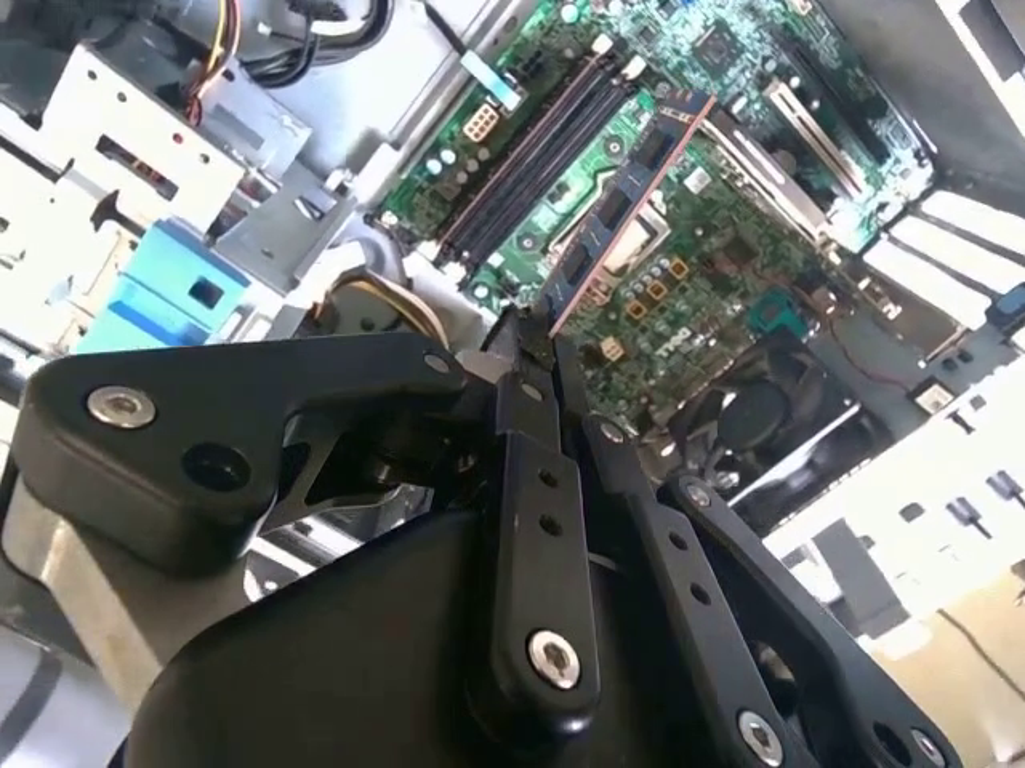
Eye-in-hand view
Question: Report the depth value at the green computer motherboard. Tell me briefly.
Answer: The green computer motherboard sits 0.371 m from the camera.

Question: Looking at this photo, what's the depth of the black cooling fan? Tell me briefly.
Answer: The black cooling fan sits 0.325 m from the camera.

